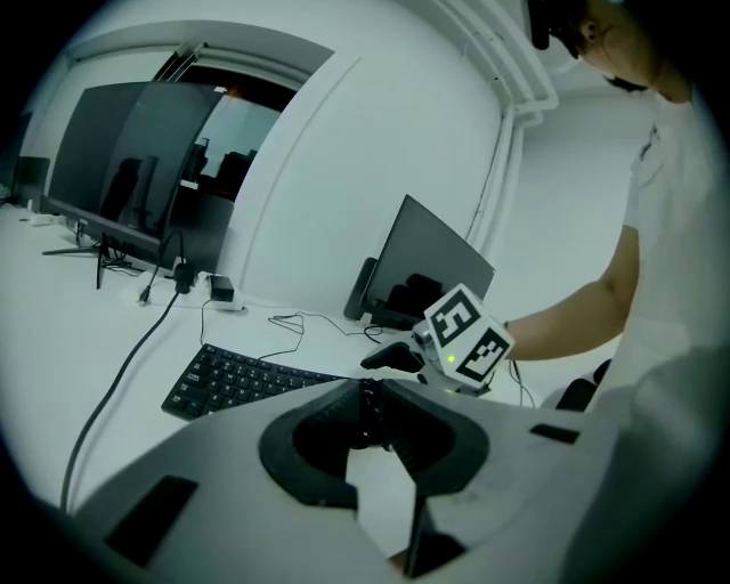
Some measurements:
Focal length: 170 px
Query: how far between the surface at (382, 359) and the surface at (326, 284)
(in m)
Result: about 0.465 meters
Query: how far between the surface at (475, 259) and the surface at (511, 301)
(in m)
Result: about 0.538 meters
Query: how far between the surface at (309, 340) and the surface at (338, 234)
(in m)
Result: about 0.408 meters
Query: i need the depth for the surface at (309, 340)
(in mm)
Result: about 416 millimeters
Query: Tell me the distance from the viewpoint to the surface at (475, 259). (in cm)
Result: about 65.6 centimeters
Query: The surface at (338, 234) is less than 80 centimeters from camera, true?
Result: yes
